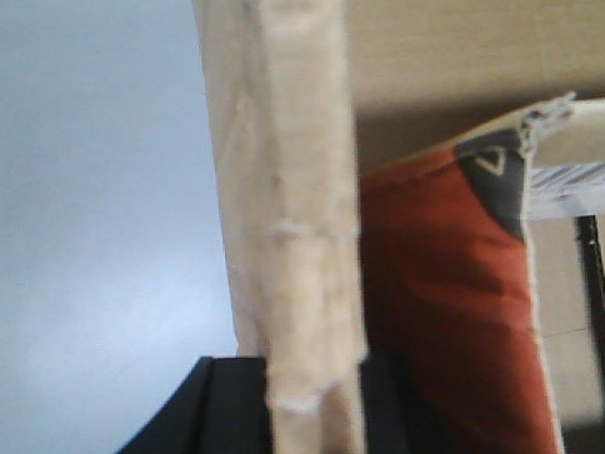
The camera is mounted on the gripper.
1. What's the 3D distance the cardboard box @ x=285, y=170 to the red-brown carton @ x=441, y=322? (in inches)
My estimate is 3 in.
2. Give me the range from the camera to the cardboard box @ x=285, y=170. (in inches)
Around 3 in.
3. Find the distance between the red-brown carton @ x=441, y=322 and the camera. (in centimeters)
The camera is 14 cm from the red-brown carton @ x=441, y=322.
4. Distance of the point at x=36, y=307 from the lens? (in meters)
1.02 m from the camera.
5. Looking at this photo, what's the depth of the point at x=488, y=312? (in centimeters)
It's about 11 cm away.
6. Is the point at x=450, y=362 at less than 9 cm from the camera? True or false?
false
